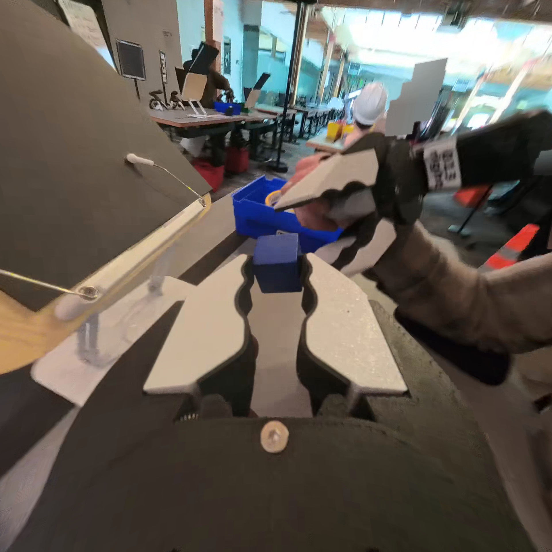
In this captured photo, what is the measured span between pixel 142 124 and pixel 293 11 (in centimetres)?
718.4

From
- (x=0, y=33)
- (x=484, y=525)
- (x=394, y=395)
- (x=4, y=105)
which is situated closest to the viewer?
(x=484, y=525)

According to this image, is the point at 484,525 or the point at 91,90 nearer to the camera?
the point at 484,525

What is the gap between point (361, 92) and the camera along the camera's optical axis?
1.500 meters

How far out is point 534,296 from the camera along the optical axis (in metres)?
0.311

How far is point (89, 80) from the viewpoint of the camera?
0.890 feet

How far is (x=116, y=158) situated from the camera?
255 millimetres

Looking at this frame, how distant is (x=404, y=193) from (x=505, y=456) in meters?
0.352

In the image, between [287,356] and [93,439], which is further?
[287,356]

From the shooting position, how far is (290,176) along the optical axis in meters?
3.720

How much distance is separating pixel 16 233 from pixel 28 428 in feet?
0.726

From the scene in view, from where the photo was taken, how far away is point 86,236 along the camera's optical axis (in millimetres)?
195

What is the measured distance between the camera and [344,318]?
84 millimetres

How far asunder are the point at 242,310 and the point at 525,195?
3.253 m

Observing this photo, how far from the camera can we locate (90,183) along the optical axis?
219 mm

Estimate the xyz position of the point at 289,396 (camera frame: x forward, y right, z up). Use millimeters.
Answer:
(306, 18, -159)

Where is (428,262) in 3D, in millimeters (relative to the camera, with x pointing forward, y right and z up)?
(304, 200, 17)

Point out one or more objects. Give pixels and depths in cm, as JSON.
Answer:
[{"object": "blue bin", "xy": [254, 212], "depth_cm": 54.7}, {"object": "white stand", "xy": [68, 373], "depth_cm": 28.6}, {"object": "small blue cube", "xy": [277, 263], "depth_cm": 12.1}, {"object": "tilted board", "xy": [59, 143], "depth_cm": 21.3}]
